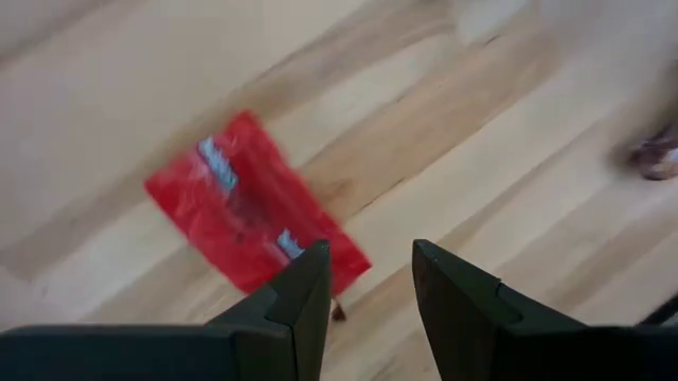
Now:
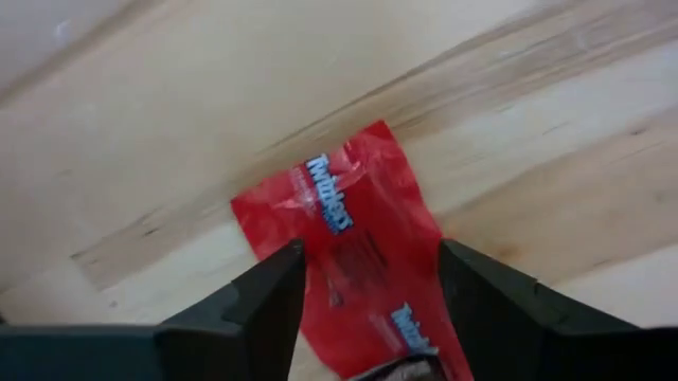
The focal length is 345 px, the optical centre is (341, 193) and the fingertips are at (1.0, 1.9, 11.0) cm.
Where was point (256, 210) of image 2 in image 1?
[167, 185]
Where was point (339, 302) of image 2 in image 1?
[239, 239]
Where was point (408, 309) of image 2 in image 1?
[287, 231]
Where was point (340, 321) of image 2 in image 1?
[242, 252]
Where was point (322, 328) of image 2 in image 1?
[232, 259]
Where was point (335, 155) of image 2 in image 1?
[218, 135]
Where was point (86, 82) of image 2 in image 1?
out of view
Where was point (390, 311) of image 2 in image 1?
[276, 237]
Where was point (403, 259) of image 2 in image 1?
[277, 200]
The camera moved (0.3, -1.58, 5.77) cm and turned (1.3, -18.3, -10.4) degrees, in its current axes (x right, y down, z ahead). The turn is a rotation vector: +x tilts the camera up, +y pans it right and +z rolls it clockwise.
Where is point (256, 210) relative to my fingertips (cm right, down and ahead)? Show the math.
Match in image 1: (167, 185)
Lens distortion: small
With the camera's turn undone = (167, 185) rotated by (-1.3, 18.3, 10.4) degrees = (292, 174)
Parallax in x = 292 - 256 = 36 px
Pixels from centre = 292 - 341 = -49 px
Depth = (focal length * move right - pixels from centre * move ahead) / parallax = (345 * 0.3 - (-49) * 5.77) / 36 = (103.5 - (-282.73)) / 36 = 386.23 / 36 = 10.7 cm
Right of the camera = (x - centre x) * depth / focal length = (256 - 341) * 10.7 / 345 = -2.6 cm
Down from the camera = (y - centre y) * depth / focal length = (210 - 193) * 10.7 / 345 = 0.5 cm
Offset = (right, down, depth) - fingertips = (-2.6, 0.5, 10.7) - (1.0, 1.9, 11.0) = (-3.6, -1.4, -0.3) cm
Between the fingers? maybe
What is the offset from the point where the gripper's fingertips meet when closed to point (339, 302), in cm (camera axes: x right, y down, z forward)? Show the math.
Match in image 1: (239, 239)
Lens distortion: small
With the camera's turn undone = (239, 239) rotated by (-1.3, 18.3, 10.4) degrees = (344, 236)
Parallax in y = 236 - 302 = -66 px
Pixels from centre = 236 - 193 = 43 px
Depth = (focal length * move down - pixels from centre * move ahead) / parallax = (345 * (-1.58) - 43 * 5.77) / (-66) = (-545.1 - 248.11) / (-66) = -793.21 / (-66) = 12.0 cm
Right of the camera = (x - centre x) * depth / focal length = (339 - 341) * 12.0 / 345 = -0.1 cm
Down from the camera = (y - centre y) * depth / focal length = (302 - 193) * 12.0 / 345 = 3.8 cm
Offset = (right, down, depth) - fingertips = (-0.1, 3.8, 12.0) - (1.0, 1.9, 11.0) = (-1.1, 1.9, 1.0) cm
Between the fingers? no
